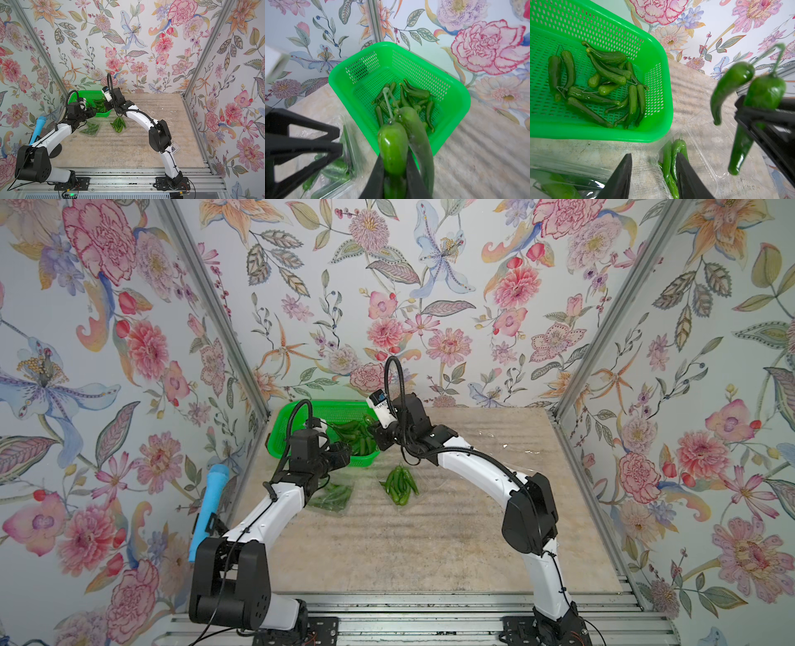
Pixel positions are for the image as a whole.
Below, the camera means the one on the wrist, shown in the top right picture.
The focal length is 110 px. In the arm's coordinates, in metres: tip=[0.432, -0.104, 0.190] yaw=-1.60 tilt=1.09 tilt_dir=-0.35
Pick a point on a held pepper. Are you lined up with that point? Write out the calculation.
Held pepper: at (766, 91)
Going straight down, the gripper lands at: (610, 164)
Gap right in the picture ≈ 0.052 m
Gap up in the picture ≈ 0.040 m
Picture right, in the arm's axes = (cos(yaw), sin(yaw)) = (cos(-1.60), sin(-1.60)) = (-0.029, -1.000)
Picture up, in the arm's axes = (-sin(yaw), cos(yaw)) = (1.000, -0.029)
Move = gap right × picture right + gap up × picture up = 0.052 × (-0.029, -1.000) + 0.040 × (1.000, -0.029) = (0.038, -0.053) m
New position = tip + move = (0.432, -0.104) + (0.038, -0.053) = (0.470, -0.157) m
Length of the move = √(0.038² + (-0.053)²) = 0.065 m
Lined up (within 0.02 m)? 0.065 ≥ 0.02, so no
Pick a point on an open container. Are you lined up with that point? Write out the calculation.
Open container: at (703, 163)
Going straight down, the gripper lands at: (610, 164)
Gap right in the picture ≈ 0.287 m
Gap up in the picture ≈ 0.000 m
Picture right, in the arm's axes = (cos(yaw), sin(yaw)) = (cos(-1.60), sin(-1.60)) = (-0.029, -1.000)
Picture up, in the arm's axes = (-sin(yaw), cos(yaw)) = (1.000, -0.029)
Move = gap right × picture right + gap up × picture up = 0.287 × (-0.029, -1.000) + 0.000 × (1.000, -0.029) = (-0.008, -0.287) m
New position = tip + move = (0.432, -0.104) + (-0.008, -0.287) = (0.424, -0.391) m
Length of the move = √((-0.008)² + (-0.287)²) = 0.287 m
Lined up (within 0.02 m)? 0.287 ≥ 0.02, so no
